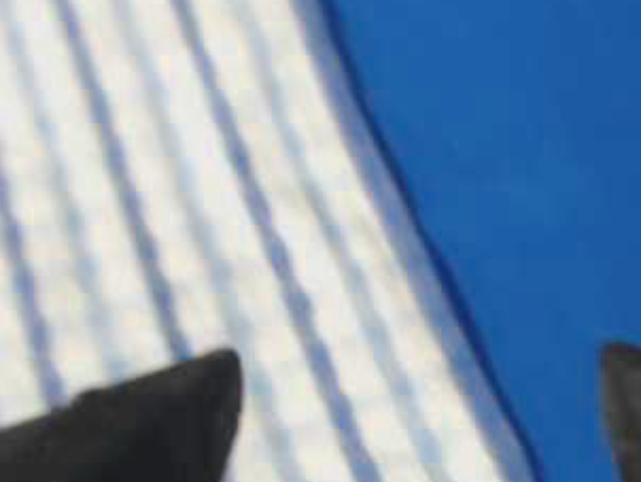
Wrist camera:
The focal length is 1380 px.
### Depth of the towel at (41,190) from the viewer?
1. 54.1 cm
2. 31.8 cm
2

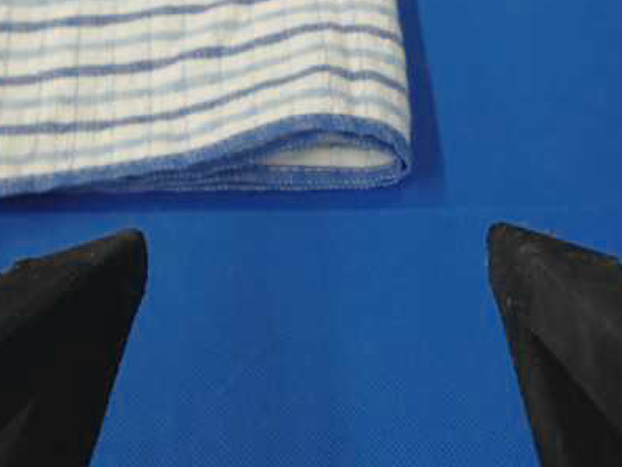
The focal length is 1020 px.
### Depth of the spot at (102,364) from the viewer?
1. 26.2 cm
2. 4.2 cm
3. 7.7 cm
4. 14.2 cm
4

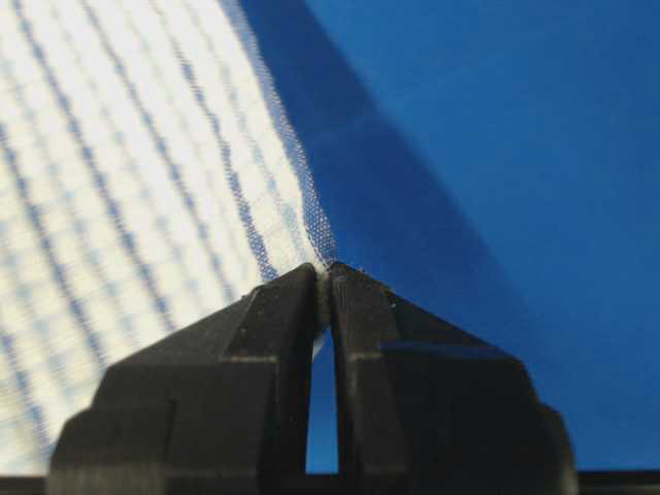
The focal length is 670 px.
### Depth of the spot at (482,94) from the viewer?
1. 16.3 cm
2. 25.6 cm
2

